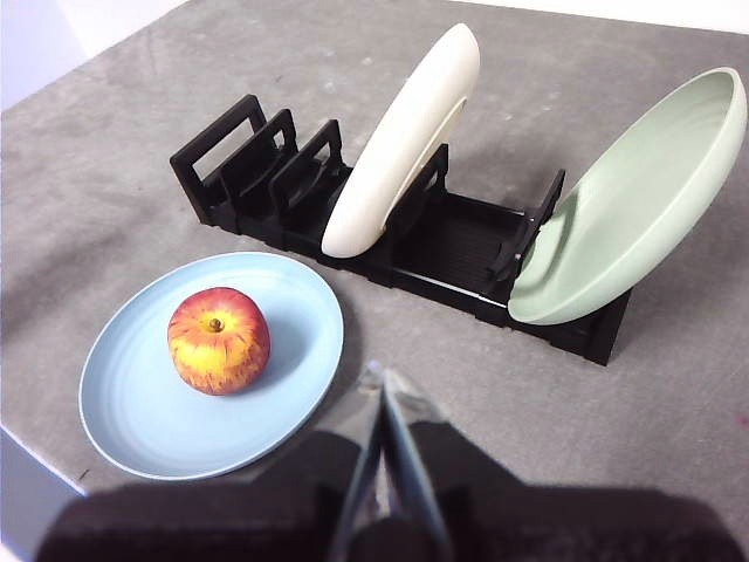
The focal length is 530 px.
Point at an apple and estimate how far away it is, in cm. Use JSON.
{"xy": [219, 341], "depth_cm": 35.3}
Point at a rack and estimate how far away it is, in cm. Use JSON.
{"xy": [457, 252], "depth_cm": 46.2}
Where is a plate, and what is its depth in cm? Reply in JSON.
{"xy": [141, 410], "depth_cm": 39.1}
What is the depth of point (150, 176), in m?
0.595
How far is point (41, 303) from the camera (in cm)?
48.6
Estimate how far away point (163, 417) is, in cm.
38.6
